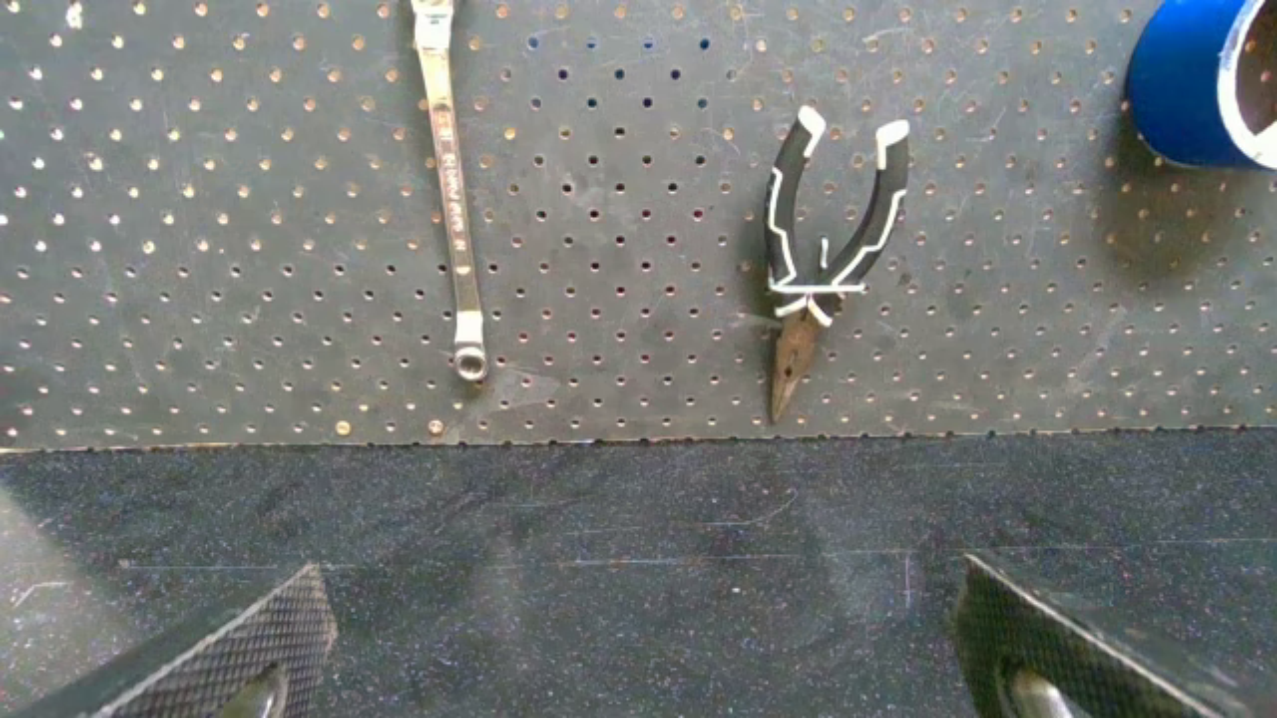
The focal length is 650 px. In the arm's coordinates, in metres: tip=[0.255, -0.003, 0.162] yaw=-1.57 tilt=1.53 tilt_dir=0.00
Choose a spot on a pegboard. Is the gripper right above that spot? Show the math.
Pegboard: at (228, 282)
Where the gripper would land: below the image
Gap right in the image ~ -0.218 m
Gap up in the image ~ 0.229 m
Image right, in the arm's axes = (cos(yaw), sin(yaw)) = (cos(-1.57), sin(-1.57)) = (0.001, -1.000)
Image up, in the arm's axes = (-sin(yaw), cos(yaw)) = (1.000, 0.001)
Move = gap right * image right + gap up * image up = -0.218 * (0.001, -1.000) + 0.229 * (1.000, 0.001) = (0.229, 0.218) m
Goal = tip + move = (0.255, -0.003) + (0.229, 0.218) = (0.484, 0.215) m
Length of the move = sqrt(0.229**2 + 0.218**2) = 0.316 m
Lined up (within 0.02 m)? 0.316 >= 0.02, so no
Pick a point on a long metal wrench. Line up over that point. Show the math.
Long metal wrench: at (471, 328)
Where the gripper would land: below the image
Gap right in the image ~ -0.093 m
Gap up in the image ~ 0.231 m
Image right, in the arm's axes = (cos(yaw), sin(yaw)) = (cos(-1.57), sin(-1.57)) = (0.001, -1.000)
Image up, in the arm's axes = (-sin(yaw), cos(yaw)) = (1.000, 0.001)
Move = gap right * image right + gap up * image up = -0.093 * (0.001, -1.000) + 0.231 * (1.000, 0.001) = (0.231, 0.093) m
Goal = tip + move = (0.255, -0.003) + (0.231, 0.093) = (0.486, 0.090) m
Length of the move = sqrt(0.231**2 + 0.093**2) = 0.249 m
Lined up already (within 0.02 m)? 0.249 >= 0.02, so no
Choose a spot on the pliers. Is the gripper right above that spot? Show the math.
Pliers: at (805, 268)
Where the gripper would land: below the image
Gap right in the image ~ 0.079 m
Gap up in the image ~ 0.255 m
Image right, in the arm's axes = (cos(yaw), sin(yaw)) = (cos(-1.57), sin(-1.57)) = (0.001, -1.000)
Image up, in the arm's axes = (-sin(yaw), cos(yaw)) = (1.000, 0.001)
Move = gap right * image right + gap up * image up = 0.079 * (0.001, -1.000) + 0.255 * (1.000, 0.001) = (0.255, -0.079) m
Goal = tip + move = (0.255, -0.003) + (0.255, -0.079) = (0.510, -0.082) m
Length of the move = sqrt(0.255**2 + (-0.079)**2) = 0.267 m
Lined up (within 0.02 m)? 0.267 >= 0.02, so no
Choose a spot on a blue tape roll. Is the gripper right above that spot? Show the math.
Blue tape roll: at (1182, 78)
Where the gripper would land: below the image
Gap right in the image ~ 0.226 m
Gap up in the image ~ 0.251 m
Image right, in the arm's axes = (cos(yaw), sin(yaw)) = (cos(-1.57), sin(-1.57)) = (0.001, -1.000)
Image up, in the arm's axes = (-sin(yaw), cos(yaw)) = (1.000, 0.001)
Move = gap right * image right + gap up * image up = 0.226 * (0.001, -1.000) + 0.251 * (1.000, 0.001) = (0.251, -0.226) m
Goal = tip + move = (0.255, -0.003) + (0.251, -0.226) = (0.506, -0.229) m
Length of the move = sqrt(0.251**2 + (-0.226)**2) = 0.338 m
Lined up (within 0.02 m)? 0.338 >= 0.02, so no
